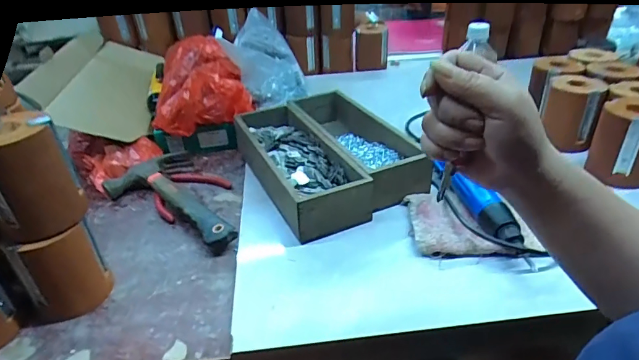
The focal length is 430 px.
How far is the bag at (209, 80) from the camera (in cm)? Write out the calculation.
Edge pixels: (156, 106), (254, 106)
Actual size ≈ 16.8 cm
Size in pixels = 254 − 156 = 98 px
Distance from the camera = focal length × actual size ÷ size in pixels = 430 × 16.8 ÷ 98 = 73.7 cm
